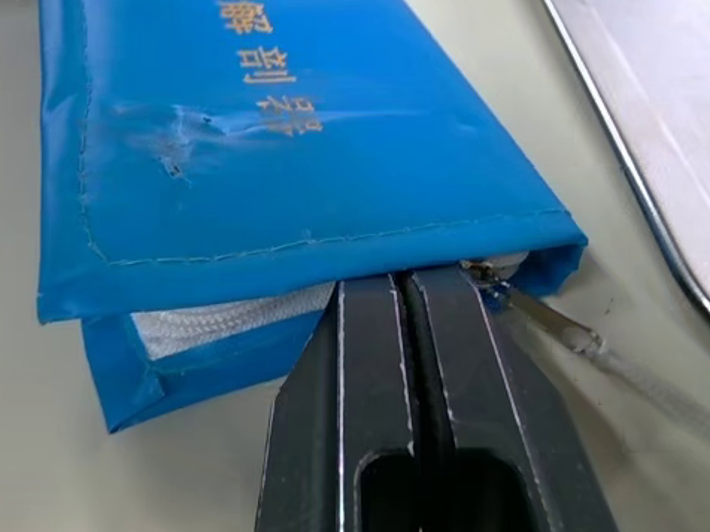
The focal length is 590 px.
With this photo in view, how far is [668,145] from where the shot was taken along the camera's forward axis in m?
0.127

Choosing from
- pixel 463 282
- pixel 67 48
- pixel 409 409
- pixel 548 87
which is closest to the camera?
pixel 409 409

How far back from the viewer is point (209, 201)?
0.088 meters

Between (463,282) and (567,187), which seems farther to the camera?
(567,187)

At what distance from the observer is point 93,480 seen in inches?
3.66

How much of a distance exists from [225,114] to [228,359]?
0.140 ft

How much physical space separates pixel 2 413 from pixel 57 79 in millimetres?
60

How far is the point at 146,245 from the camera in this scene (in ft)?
0.268

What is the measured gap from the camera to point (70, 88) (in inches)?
4.03

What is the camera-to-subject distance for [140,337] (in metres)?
0.090

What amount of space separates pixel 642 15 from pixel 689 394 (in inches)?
4.78

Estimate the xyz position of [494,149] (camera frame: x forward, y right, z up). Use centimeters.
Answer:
(10.8, 2.6, 2.2)

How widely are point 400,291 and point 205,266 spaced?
2.8 cm

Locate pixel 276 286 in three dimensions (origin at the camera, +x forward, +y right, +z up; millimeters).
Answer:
(80, -11, -3)

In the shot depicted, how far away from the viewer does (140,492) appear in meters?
0.092

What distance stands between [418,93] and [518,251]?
0.042 metres

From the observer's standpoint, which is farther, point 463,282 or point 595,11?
point 595,11

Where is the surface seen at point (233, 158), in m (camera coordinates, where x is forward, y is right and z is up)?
(0.095, -0.020, 0.018)

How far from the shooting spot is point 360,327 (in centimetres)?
7.5

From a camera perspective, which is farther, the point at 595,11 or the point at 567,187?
the point at 595,11

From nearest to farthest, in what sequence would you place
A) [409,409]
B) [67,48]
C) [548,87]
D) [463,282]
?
1. [409,409]
2. [463,282]
3. [67,48]
4. [548,87]

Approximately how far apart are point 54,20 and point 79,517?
96mm

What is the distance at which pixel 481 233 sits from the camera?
0.092 meters
